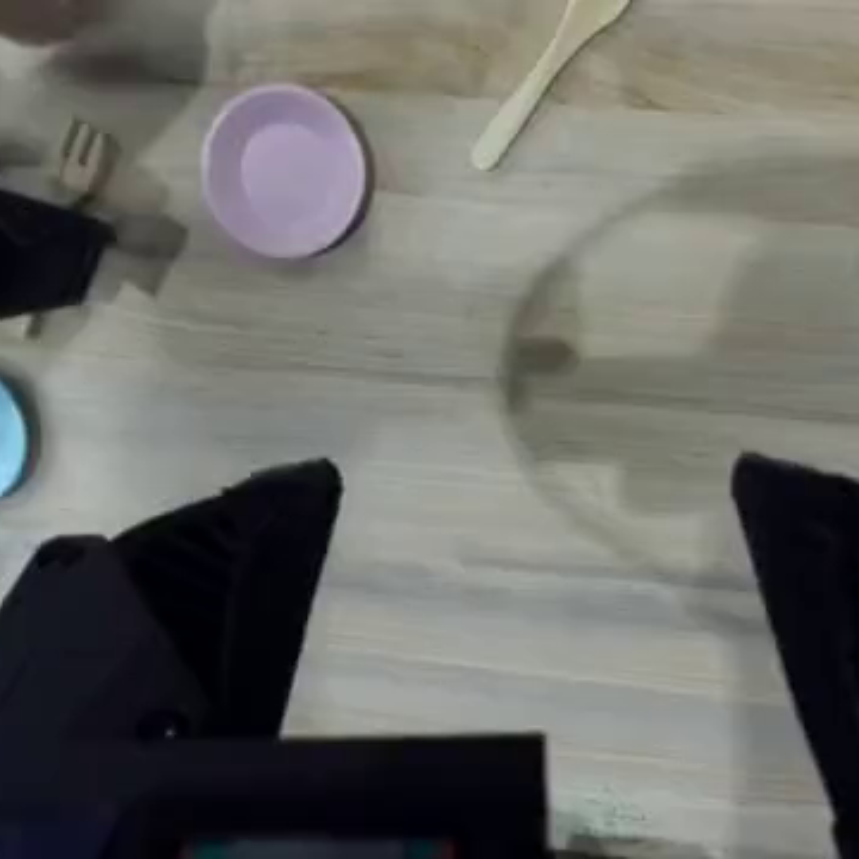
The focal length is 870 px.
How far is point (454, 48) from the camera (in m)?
0.40
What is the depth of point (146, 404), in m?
0.45
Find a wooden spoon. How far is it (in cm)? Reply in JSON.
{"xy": [514, 115], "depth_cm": 39.8}
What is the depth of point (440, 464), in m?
0.44
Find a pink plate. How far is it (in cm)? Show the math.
Position in the image: (287, 170)
Edge pixels: (285, 87), (285, 256)
Size in the image = 256 - 87 = 169 px
Real size ≈ 7.7 cm
Depth = focal length · real size / size in the image = 870 · 7.7 / 169 = 39.6 cm
